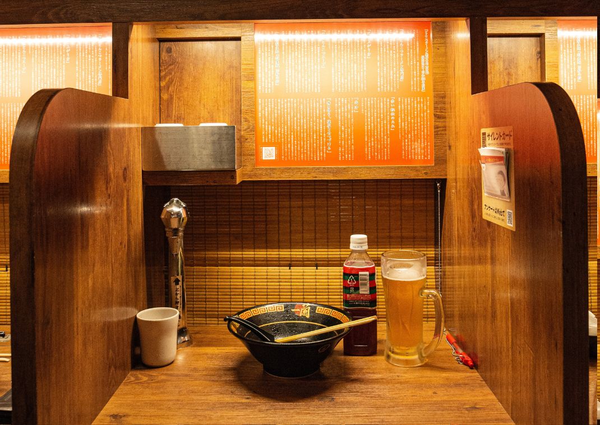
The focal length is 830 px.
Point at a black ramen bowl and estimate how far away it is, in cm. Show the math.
Position in the image: (286, 326)
Edges: (235, 336), (349, 330)
Span in pixels = √((349 - 235)² + (336 - 330)²) = 114 px
True span ≈ 19.8 cm
Depth = focal length · true span / span in pixels = 830 · 19.8 / 114 = 144.2 cm
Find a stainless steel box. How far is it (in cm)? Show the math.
Position in the image: (189, 148)
Edges: (142, 148), (241, 149)
Span in pixels = √((241 - 142)² + (149 - 148)²) = 99 px
True span ≈ 17.9 cm
Depth = focal length · true span / span in pixels = 830 · 17.9 / 99 = 150.1 cm
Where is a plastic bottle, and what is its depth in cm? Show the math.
Position in the image: (359, 298)
Edges: (358, 235), (361, 355)
Span in pixels = √((361 - 358)² + (355 - 235)²) = 120 px
True span ≈ 21.2 cm
Depth = focal length · true span / span in pixels = 830 · 21.2 / 120 = 146.6 cm
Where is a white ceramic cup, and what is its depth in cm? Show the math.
Position in the image: (157, 335)
Edges: (156, 366), (158, 306)
Span in pixels = √((158 - 156)² + (366 - 306)²) = 60 px
True span ≈ 10.4 cm
Depth = focal length · true span / span in pixels = 830 · 10.4 / 60 = 143.9 cm
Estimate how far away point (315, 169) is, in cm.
157.8
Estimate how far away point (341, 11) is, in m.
1.32
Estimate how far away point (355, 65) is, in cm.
158.1
